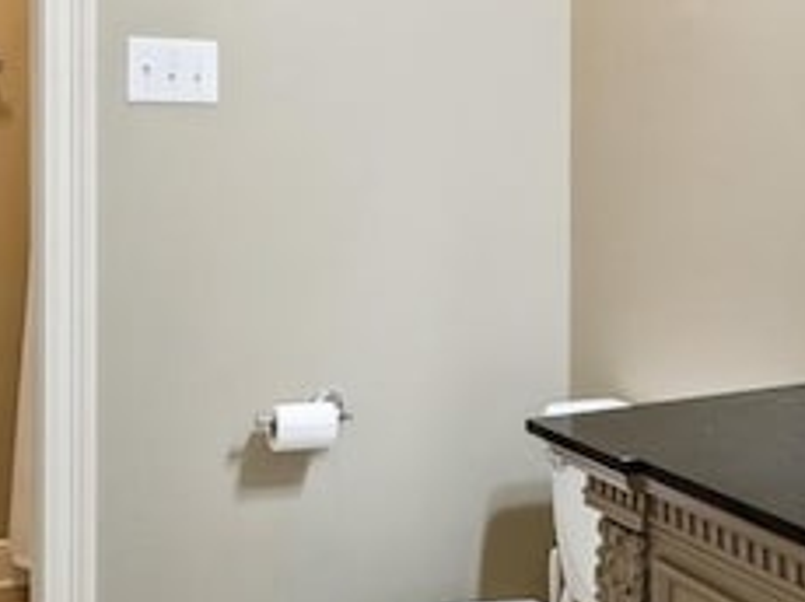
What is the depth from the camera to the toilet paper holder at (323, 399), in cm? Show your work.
Opposite edges: (255, 422), (351, 417)
Actual size across the line of sight ≈ 17.0 cm
Apparent size = √((351 - 255)² + (422 - 417)²) = 96 px
Focal length ≈ 1090 px
Depth = focal length × actual size / apparent size = 1090 × 17.0 / 96 = 193.0 cm
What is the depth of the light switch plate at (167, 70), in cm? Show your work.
Opposite edges: (126, 70), (220, 70)
Actual size across the line of sight ≈ 15.9 cm
Apparent size = 220 - 126 = 94 px
Depth = focal length × actual size / apparent size = 1090 × 15.9 / 94 = 184.4 cm
